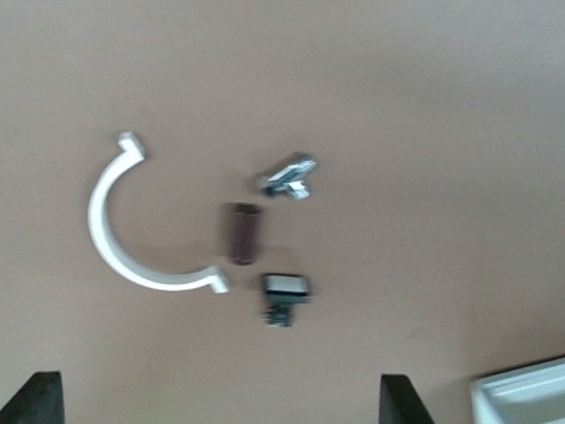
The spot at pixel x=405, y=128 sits 562 millimetres from the camera.
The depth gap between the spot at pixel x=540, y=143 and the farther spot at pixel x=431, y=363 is 102 millimetres.
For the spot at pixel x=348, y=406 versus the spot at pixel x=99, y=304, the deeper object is the spot at pixel x=348, y=406.
